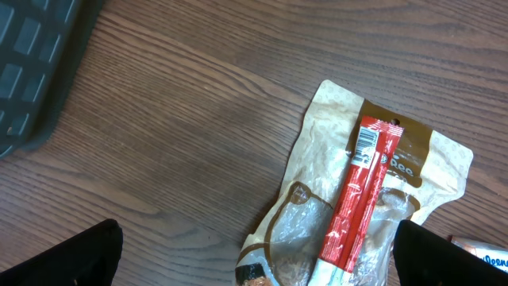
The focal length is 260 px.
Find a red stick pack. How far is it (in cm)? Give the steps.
Position in the image: (379, 134)
Opposite edges: (335, 265), (383, 121)
Size in pixels = √((383 - 335)² + (265 - 121)²) = 152 px
Real size ≈ 12.4 cm
Depth = focal length · real size / size in pixels = 260 · 12.4 / 152 = 21.2 cm
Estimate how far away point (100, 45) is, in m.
0.27
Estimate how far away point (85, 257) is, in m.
0.07
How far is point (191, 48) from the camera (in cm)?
26.0
